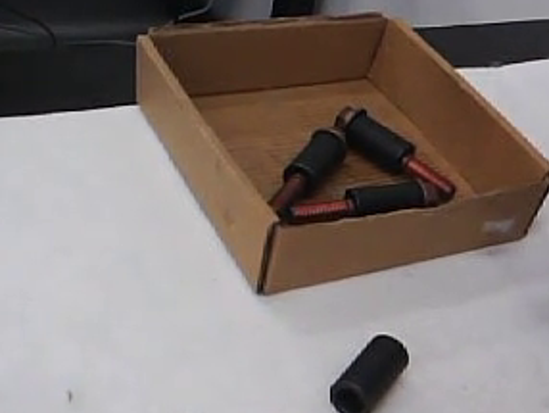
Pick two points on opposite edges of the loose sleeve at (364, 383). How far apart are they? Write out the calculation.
True size ≈ 3.7 cm
Endpoints: (340, 412), (400, 342)
Size in pixels = √((400 - 340)² + (412 - 342)²) = 92 px
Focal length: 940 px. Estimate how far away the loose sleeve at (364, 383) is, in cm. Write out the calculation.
Distance = focal length · true size / size in pixels = 940 · 3.7 / 92 = 37.8 cm
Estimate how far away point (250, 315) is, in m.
0.391
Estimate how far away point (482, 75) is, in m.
0.592
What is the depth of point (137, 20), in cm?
203.0
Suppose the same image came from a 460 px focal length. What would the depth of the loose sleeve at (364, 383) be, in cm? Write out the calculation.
Distance = focal length · true size / size in pixels = 460 · 3.7 / 92 = 18.5 cm
